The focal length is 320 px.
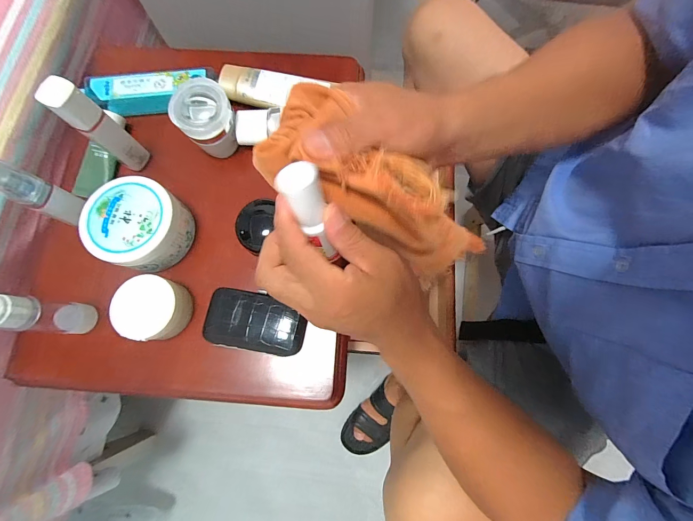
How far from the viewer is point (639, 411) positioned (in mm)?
214

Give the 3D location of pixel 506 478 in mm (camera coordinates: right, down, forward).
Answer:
(123, 168, 247)

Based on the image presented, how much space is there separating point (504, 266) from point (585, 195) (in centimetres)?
21.4

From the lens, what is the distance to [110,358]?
13.87 inches

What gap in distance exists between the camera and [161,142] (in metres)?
0.424

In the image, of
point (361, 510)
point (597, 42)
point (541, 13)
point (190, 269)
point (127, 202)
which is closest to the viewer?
point (597, 42)

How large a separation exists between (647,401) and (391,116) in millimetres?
254

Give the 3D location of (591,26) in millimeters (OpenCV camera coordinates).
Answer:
(210, -200, 274)

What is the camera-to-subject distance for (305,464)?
75.1cm

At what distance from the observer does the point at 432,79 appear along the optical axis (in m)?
0.482

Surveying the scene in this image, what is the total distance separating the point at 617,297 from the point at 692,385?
0.279ft

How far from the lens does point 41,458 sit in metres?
0.451

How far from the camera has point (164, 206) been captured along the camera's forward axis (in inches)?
13.38

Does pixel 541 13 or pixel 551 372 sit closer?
pixel 551 372

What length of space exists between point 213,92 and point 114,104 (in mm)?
147

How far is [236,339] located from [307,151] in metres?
0.222

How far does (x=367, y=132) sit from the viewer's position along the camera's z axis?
220mm

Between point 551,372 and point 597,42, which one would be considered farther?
point 551,372

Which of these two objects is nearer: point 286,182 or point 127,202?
point 286,182

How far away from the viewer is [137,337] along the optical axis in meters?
0.321

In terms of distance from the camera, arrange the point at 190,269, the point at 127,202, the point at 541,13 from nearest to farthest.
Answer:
1. the point at 127,202
2. the point at 190,269
3. the point at 541,13

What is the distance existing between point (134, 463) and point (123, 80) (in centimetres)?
78.8

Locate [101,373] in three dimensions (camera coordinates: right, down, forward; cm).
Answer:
(-26.6, 12.3, 34.8)
